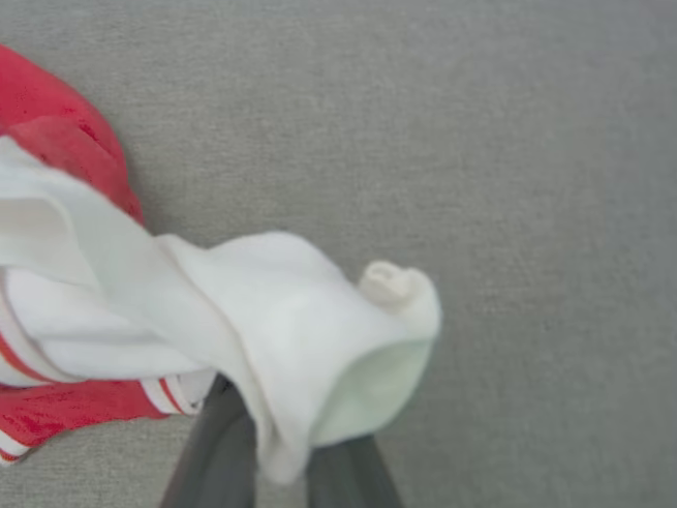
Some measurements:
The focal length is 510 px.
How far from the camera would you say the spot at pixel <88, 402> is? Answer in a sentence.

The camera is 7.4 inches from the spot at pixel <88, 402>.

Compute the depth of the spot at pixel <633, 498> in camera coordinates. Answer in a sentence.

I'd say 7.8 inches.

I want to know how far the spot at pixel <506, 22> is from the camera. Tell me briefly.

11.5 inches.

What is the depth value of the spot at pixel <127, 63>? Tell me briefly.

Estimated at 10.7 inches.

